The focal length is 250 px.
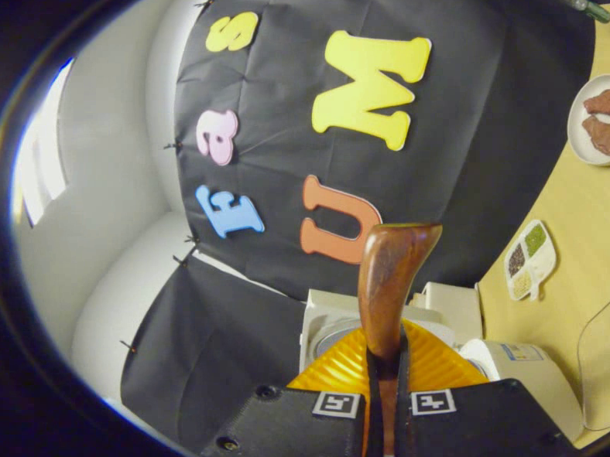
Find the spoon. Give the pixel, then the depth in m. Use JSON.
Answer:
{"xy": [388, 280], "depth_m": 0.088}

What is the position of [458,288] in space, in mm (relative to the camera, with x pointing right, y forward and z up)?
(428, 589, -207)

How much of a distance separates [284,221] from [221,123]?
49.6 cm

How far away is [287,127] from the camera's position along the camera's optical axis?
0.715 metres

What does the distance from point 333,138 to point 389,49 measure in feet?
1.073

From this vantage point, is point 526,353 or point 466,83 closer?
point 526,353

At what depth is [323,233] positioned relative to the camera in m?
0.836

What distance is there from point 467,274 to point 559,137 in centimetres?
52.9

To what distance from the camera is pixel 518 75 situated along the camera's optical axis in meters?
0.288

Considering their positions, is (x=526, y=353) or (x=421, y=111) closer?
(x=526, y=353)

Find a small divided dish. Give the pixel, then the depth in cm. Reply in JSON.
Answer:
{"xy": [529, 259], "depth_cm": 34.8}

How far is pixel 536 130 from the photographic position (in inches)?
13.25

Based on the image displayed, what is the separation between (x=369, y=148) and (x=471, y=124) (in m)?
0.283

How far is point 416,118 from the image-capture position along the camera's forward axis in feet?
1.681

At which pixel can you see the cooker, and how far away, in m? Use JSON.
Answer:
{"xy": [535, 381], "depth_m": 0.133}

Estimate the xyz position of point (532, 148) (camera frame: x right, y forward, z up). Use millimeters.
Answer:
(518, 365, 223)

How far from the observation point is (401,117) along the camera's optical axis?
0.531 metres

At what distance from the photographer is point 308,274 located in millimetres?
980

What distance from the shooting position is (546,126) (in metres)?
0.312
